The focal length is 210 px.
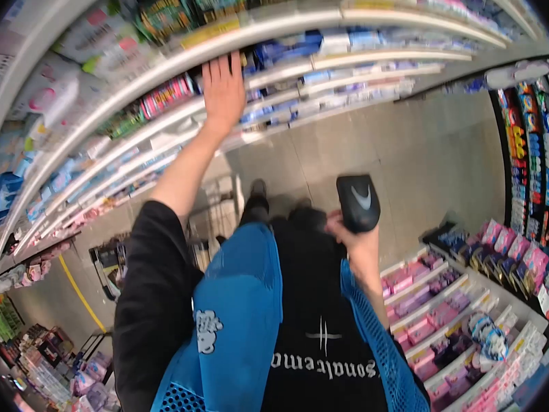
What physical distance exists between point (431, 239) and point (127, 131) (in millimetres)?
2196

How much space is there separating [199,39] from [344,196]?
334 mm

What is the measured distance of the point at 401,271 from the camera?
144.8 cm

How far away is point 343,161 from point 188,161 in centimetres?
131.2

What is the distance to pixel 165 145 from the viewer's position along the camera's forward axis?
81.8cm

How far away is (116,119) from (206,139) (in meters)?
0.231

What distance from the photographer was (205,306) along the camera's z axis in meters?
0.218

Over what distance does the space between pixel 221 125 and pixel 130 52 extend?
21.7 cm

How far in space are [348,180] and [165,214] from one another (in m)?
0.292

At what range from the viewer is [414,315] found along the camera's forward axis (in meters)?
1.033

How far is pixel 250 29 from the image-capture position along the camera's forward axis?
239 millimetres

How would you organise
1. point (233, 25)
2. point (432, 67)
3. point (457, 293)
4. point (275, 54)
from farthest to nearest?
point (457, 293)
point (432, 67)
point (275, 54)
point (233, 25)

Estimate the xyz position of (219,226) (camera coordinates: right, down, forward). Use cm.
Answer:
(-39.4, 14.9, 149.8)

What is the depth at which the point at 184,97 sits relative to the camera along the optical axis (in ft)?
1.283

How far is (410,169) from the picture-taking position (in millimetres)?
1519

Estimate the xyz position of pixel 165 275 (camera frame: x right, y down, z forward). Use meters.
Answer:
(-0.140, 0.090, 0.237)

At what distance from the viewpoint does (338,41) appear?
411 millimetres

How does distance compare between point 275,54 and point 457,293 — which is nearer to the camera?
point 275,54

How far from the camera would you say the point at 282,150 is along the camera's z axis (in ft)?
4.591

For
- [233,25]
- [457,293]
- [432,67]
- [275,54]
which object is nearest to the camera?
[233,25]

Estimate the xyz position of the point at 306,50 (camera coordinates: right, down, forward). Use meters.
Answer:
(0.075, -0.360, 0.392)

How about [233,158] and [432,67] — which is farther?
[233,158]
